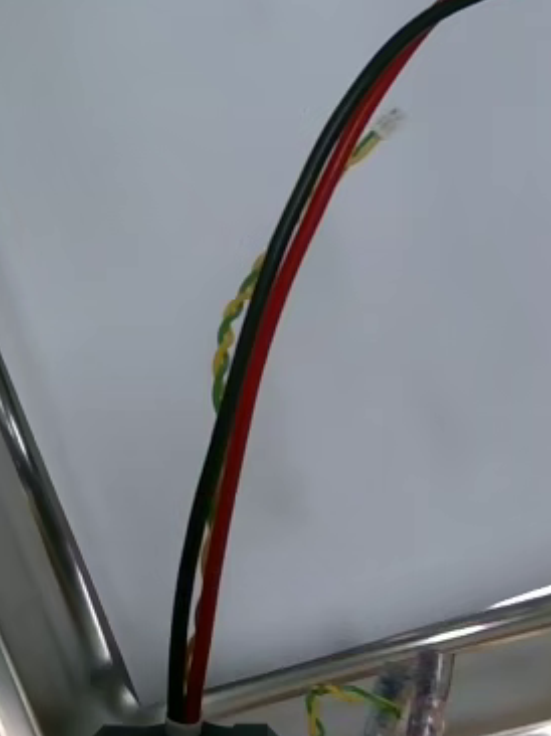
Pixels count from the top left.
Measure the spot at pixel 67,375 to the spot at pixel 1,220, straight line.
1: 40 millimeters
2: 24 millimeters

1: 40 millimeters

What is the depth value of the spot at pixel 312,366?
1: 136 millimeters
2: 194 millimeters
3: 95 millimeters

2: 194 millimeters

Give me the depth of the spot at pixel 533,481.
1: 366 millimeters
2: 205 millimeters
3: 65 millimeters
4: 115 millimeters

2: 205 millimeters

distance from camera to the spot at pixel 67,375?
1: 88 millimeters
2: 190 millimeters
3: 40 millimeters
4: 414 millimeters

2: 190 millimeters

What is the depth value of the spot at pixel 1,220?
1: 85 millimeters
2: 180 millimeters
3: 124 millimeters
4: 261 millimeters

2: 180 millimeters

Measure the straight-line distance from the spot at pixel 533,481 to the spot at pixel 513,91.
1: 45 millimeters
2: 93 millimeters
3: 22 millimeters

2: 93 millimeters

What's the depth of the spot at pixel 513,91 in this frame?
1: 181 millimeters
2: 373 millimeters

1: 181 millimeters

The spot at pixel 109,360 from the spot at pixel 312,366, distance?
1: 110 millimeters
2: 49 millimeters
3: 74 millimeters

2: 49 millimeters

